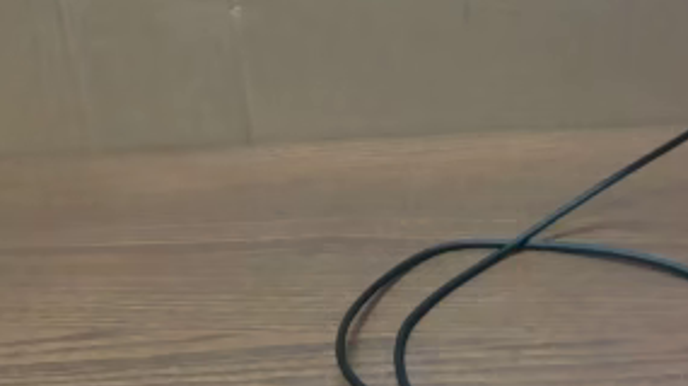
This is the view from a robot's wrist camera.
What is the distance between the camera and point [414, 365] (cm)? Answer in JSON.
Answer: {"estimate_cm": 39.2}
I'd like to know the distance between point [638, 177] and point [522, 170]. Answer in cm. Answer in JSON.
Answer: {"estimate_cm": 7.3}
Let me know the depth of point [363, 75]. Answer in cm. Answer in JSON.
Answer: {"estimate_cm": 62.5}
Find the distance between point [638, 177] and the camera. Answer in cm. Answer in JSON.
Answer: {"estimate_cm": 54.8}
